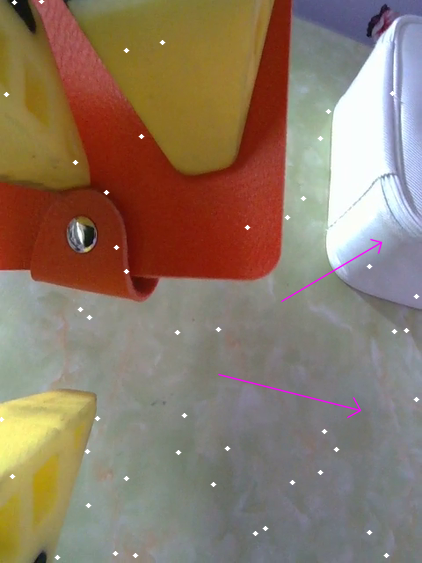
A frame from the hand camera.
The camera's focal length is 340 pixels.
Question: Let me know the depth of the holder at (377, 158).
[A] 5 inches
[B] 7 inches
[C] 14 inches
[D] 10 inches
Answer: [D] 10 inches

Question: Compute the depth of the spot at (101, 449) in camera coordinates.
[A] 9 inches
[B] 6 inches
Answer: [A] 9 inches

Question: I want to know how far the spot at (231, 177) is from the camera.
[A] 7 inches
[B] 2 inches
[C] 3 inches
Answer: [C] 3 inches

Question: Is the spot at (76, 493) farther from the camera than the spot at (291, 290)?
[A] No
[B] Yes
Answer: [A] No

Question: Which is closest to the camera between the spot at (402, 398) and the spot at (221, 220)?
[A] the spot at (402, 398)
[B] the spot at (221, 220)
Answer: [B] the spot at (221, 220)

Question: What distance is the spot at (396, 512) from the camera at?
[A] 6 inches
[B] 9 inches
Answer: [B] 9 inches

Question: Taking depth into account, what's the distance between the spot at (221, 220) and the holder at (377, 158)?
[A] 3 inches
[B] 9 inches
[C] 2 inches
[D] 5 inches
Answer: [B] 9 inches

